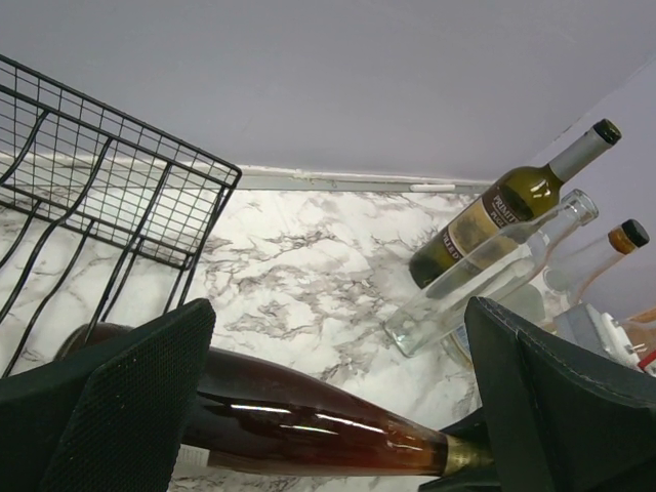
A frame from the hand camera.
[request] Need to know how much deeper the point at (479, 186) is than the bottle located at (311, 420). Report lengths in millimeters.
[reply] 613 millimetres
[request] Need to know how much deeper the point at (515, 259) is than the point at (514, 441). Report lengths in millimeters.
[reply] 287 millimetres
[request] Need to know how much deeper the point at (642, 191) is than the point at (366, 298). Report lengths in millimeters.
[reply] 231 millimetres
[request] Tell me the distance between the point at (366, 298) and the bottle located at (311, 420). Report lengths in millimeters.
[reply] 281 millimetres
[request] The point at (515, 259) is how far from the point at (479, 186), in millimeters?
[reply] 516 millimetres
